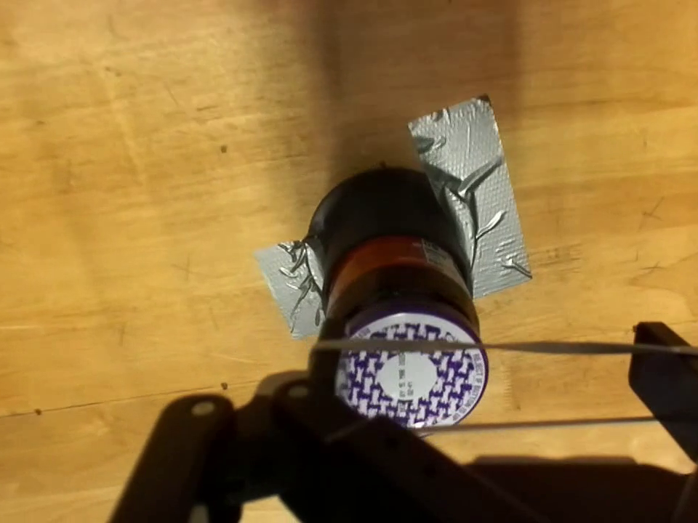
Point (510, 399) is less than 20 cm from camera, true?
nope
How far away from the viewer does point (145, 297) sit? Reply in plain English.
Somewhere near 35.8 cm.
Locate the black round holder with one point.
(382, 203)
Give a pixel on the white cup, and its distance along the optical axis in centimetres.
This image doesn't seem to have a white cup in it.
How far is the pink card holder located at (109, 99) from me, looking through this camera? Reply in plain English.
I can't answer that: there isn't a pink card holder in the photo.
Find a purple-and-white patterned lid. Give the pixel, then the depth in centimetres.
(407, 385), 21.8 cm
